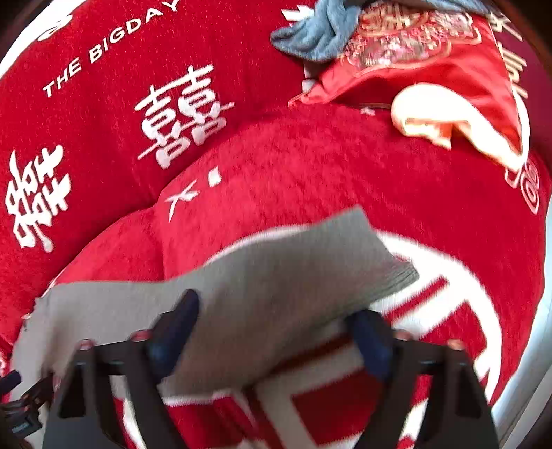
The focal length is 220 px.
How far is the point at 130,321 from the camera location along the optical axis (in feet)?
0.495

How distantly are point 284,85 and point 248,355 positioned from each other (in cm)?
43.4

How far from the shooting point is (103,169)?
266 millimetres

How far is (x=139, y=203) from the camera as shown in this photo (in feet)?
1.106

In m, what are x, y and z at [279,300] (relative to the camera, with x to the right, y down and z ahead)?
(0.002, 0.047, 0.128)

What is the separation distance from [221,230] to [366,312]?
0.147 meters

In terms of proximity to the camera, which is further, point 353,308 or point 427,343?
point 353,308

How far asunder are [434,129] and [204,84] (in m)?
0.336

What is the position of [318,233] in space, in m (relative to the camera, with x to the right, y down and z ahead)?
(0.029, 0.006, 0.145)

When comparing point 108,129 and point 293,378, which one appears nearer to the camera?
point 293,378

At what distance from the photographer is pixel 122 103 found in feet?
0.807

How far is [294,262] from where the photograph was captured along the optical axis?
0.459 ft

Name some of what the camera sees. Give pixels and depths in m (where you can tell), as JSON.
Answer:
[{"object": "red embroidered cushion", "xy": [426, 67]}, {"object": "crumpled blue-grey cloth", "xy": [317, 35]}, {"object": "ribbed cuff", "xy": [391, 273], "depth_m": 0.109}]

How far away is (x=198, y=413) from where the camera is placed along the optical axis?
9.6cm

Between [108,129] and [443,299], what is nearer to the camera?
[443,299]

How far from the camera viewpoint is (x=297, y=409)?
85 mm

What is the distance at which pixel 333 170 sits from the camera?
18.7 centimetres

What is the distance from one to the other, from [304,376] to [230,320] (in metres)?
0.062
